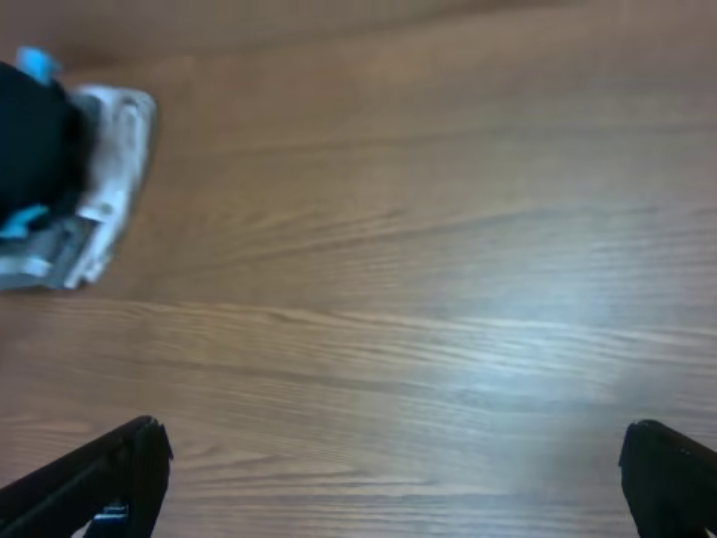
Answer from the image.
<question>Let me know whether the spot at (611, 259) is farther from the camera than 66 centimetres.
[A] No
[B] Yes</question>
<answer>[A] No</answer>
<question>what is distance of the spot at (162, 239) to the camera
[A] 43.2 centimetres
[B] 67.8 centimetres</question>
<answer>[B] 67.8 centimetres</answer>
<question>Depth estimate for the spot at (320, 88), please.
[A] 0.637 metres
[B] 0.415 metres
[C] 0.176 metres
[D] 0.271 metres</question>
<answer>[A] 0.637 metres</answer>
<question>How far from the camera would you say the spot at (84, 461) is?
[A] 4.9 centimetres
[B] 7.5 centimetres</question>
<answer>[B] 7.5 centimetres</answer>
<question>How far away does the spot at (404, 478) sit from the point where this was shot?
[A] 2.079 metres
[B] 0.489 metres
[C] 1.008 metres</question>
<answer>[B] 0.489 metres</answer>
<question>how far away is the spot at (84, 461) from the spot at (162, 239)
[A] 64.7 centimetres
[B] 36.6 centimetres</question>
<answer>[A] 64.7 centimetres</answer>
